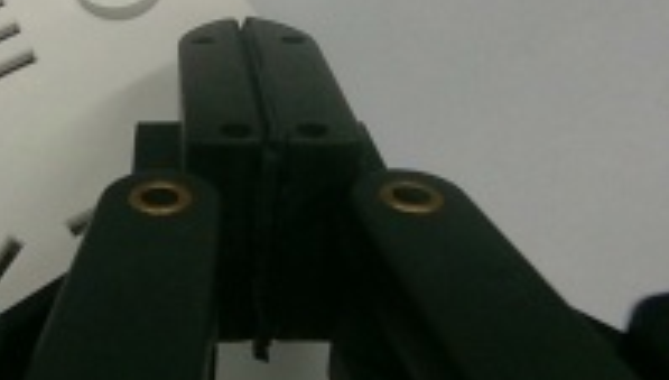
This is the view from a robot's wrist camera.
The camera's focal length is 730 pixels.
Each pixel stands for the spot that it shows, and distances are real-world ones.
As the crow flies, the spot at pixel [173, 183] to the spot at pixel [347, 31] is 9.1 cm.
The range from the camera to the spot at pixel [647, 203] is 15.3 cm.
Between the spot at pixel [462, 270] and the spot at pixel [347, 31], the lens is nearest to the spot at pixel [462, 270].
